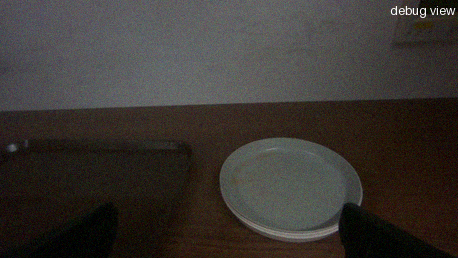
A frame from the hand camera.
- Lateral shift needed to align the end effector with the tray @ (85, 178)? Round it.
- Around 24 cm to the left.
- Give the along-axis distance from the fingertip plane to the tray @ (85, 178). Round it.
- About 24 cm, forward only.
